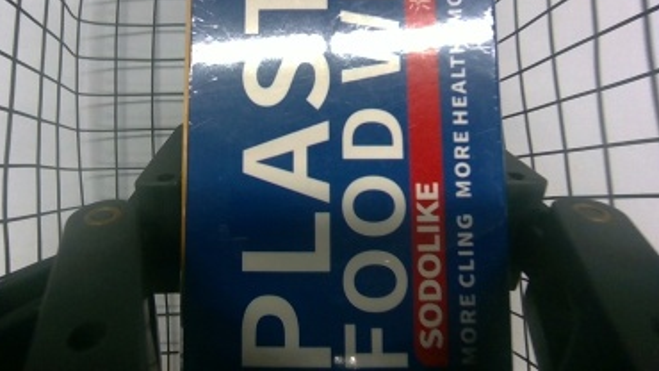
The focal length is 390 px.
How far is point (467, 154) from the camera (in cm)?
6.6
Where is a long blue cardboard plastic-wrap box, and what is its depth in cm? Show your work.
Pixel: (346, 232)
Edge pixels: (187, 156), (501, 156)
Span in the image = 501 - 187 = 314 px
Physical span ≈ 5.4 cm
Distance from the camera = focal length * physical span / span in the image = 390 * 5.4 / 314 = 6.7 cm
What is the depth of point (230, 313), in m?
0.06
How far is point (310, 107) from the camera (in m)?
0.07
